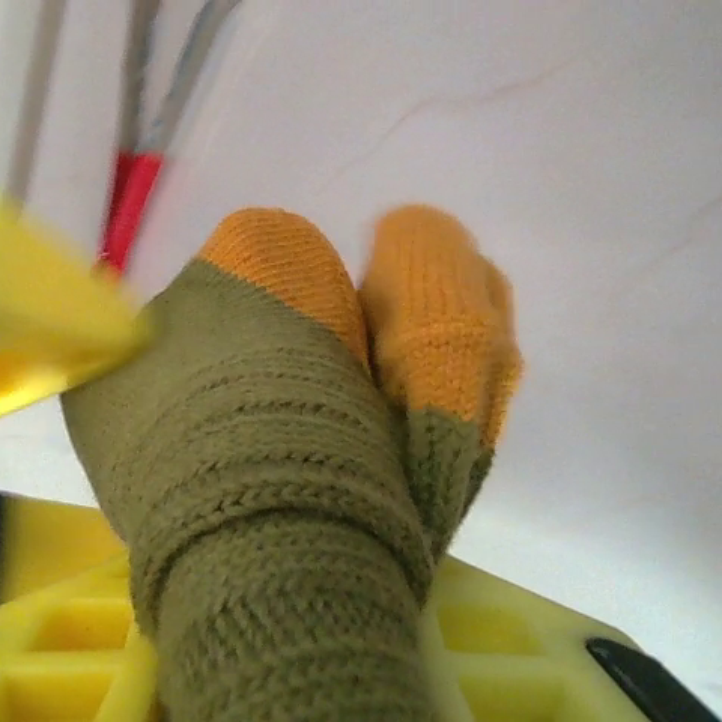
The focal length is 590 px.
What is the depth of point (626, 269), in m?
0.27
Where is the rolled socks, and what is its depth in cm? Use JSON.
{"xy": [279, 512], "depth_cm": 5.3}
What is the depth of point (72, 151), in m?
0.54
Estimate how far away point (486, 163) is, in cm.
31.0
